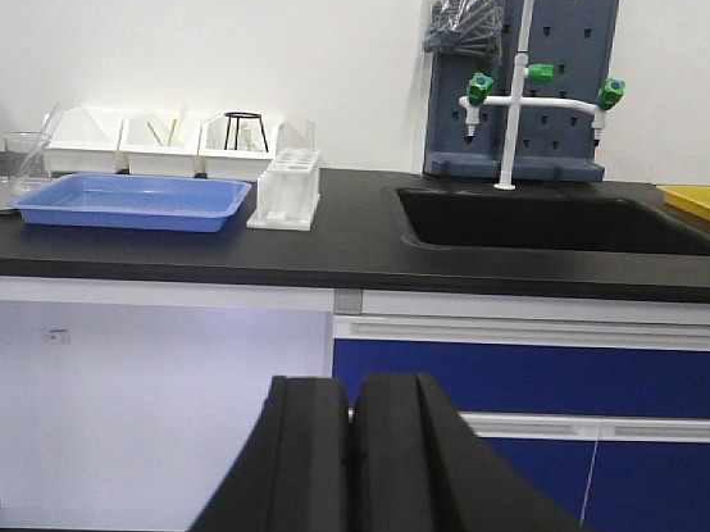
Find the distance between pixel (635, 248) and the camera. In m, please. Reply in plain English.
Looks like 1.29 m.
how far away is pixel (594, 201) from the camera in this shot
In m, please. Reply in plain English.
1.35 m.
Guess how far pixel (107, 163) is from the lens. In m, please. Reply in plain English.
Looks like 1.29 m.
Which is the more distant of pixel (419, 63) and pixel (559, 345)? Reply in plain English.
That's pixel (419, 63).
